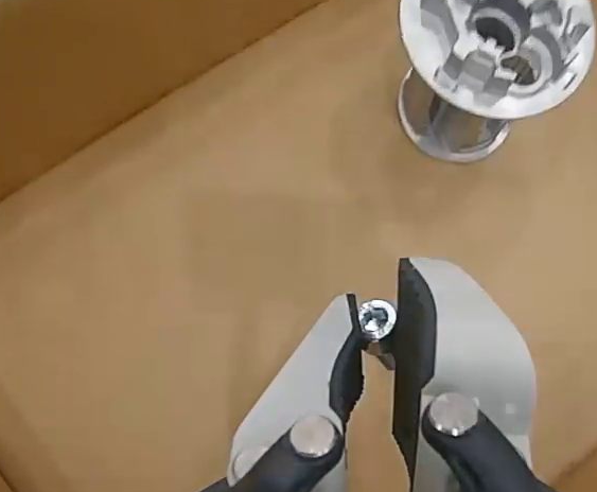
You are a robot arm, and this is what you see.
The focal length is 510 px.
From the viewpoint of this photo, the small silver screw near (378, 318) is 117mm away.
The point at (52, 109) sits 173mm from the camera.
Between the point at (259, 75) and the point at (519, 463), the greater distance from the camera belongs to the point at (259, 75).
